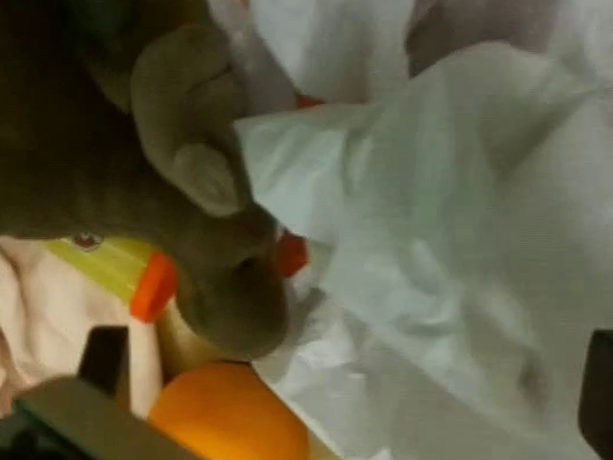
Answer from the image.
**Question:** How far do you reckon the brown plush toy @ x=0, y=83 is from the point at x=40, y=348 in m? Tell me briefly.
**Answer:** Looks like 0.160 m.

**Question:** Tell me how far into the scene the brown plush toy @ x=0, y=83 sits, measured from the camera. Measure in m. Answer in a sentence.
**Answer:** It's roughly 0.268 m from the lens.

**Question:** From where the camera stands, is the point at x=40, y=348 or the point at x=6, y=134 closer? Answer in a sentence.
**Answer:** The point at x=6, y=134 is in front.

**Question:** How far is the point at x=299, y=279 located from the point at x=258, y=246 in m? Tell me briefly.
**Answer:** About 0.030 m.

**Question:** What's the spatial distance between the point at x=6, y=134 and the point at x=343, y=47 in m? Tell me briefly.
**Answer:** Close to 0.112 m.

